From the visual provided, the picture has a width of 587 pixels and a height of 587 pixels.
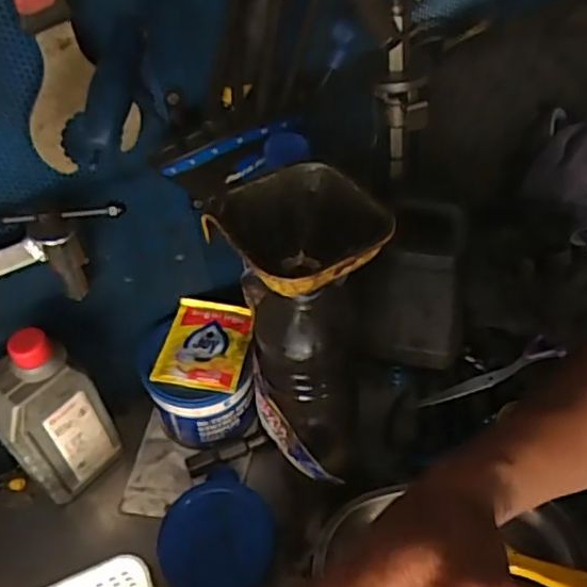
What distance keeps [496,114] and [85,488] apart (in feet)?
1.75

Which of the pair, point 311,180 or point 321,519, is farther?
point 321,519

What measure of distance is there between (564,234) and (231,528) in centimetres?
41.6

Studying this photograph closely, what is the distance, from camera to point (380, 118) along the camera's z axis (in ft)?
1.84

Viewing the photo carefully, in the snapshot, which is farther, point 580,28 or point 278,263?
point 580,28

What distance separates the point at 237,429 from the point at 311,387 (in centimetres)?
19.7

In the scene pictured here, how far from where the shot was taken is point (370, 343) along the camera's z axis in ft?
2.19

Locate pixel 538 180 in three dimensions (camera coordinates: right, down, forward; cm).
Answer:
(24.8, -11.4, 64.7)

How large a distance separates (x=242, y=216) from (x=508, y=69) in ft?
1.06

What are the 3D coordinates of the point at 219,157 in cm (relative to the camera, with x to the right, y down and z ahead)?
(-5.6, -10.5, 49.7)

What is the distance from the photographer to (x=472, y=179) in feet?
2.13

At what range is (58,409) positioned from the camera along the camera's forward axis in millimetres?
532

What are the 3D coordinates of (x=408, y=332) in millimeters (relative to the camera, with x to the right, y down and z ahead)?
(115, 39, 639)

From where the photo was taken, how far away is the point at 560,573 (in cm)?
49.4

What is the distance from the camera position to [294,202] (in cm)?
42.8

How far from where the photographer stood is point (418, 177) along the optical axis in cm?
62.7

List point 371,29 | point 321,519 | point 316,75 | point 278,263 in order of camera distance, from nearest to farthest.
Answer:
point 278,263
point 371,29
point 316,75
point 321,519

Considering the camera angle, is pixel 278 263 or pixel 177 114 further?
pixel 177 114

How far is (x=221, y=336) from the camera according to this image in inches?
23.95

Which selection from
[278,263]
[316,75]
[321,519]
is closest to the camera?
[278,263]

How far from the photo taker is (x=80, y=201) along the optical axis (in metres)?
0.50

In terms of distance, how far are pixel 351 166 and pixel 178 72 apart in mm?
184

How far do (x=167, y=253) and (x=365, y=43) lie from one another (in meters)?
0.25
